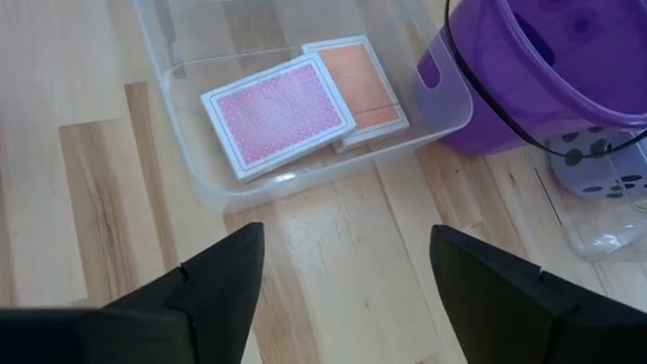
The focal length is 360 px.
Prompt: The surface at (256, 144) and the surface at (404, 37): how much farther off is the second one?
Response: 11.9 centimetres

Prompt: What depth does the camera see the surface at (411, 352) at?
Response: 27.2 centimetres

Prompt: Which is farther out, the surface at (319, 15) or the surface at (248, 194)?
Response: the surface at (319, 15)

